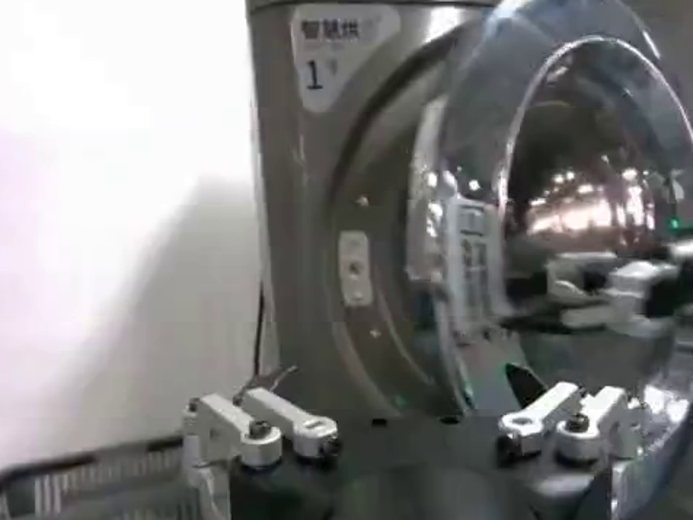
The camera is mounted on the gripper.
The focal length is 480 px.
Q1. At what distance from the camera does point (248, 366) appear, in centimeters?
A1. 148.7

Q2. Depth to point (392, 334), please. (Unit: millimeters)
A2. 565

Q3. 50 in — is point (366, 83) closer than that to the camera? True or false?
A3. true

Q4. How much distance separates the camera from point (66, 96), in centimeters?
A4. 141.1

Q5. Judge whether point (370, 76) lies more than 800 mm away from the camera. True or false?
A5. false

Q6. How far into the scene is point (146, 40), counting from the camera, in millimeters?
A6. 1473

